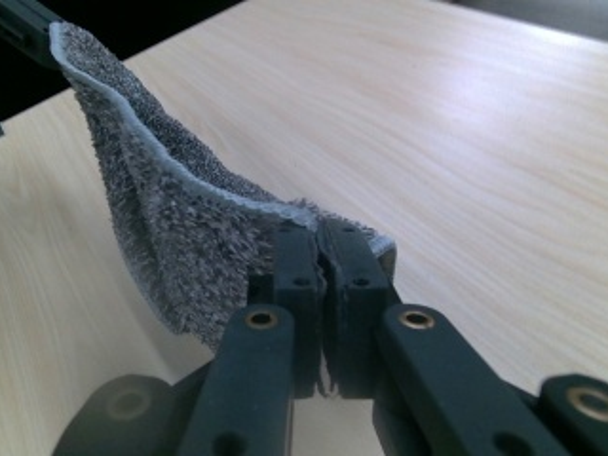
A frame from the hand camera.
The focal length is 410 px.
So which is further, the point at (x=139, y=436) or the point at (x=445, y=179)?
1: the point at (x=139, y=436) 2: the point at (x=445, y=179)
2

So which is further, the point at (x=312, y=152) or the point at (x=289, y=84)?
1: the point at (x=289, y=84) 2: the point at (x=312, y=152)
1

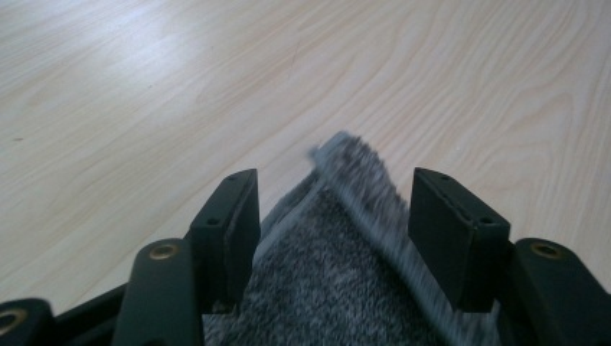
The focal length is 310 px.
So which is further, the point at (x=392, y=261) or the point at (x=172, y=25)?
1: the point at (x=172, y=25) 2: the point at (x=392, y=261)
1

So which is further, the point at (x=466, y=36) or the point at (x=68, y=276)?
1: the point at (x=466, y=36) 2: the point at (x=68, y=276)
1

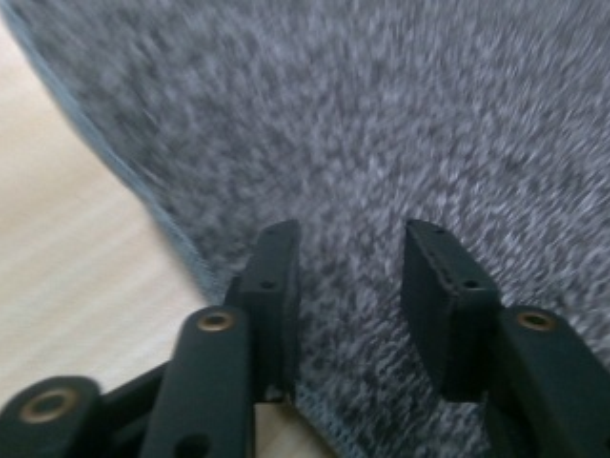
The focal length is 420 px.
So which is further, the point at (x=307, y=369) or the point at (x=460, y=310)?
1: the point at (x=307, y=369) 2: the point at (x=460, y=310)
1

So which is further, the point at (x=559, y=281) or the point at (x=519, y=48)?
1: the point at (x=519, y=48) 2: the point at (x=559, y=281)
1

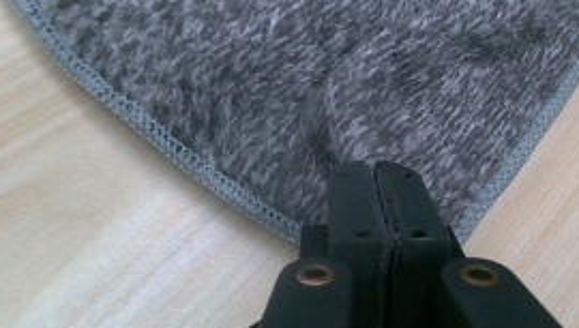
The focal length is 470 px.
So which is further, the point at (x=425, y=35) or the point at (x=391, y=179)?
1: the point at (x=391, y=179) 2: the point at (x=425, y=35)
2

